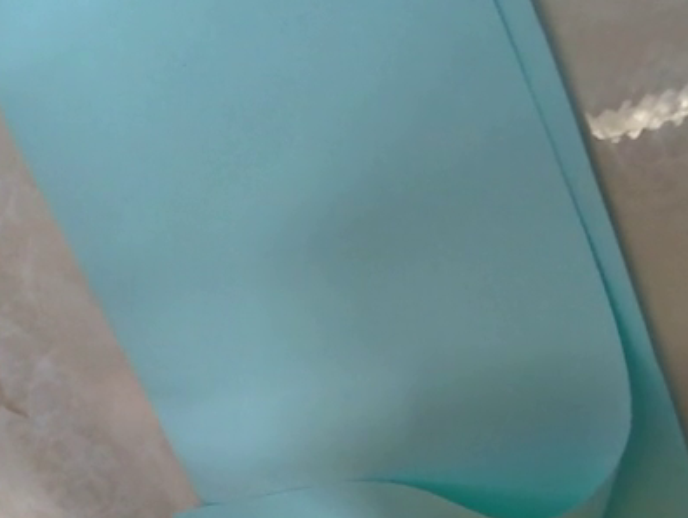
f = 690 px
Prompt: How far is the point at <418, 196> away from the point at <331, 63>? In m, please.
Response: 0.017 meters

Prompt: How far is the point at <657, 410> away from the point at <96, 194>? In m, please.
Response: 0.093 meters

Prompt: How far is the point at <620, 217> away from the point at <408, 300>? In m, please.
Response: 0.028 meters

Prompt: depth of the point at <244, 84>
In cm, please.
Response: 8.6 centimeters

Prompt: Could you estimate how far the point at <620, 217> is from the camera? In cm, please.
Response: 5.9 centimeters

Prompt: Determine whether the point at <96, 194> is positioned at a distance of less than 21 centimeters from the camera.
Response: yes

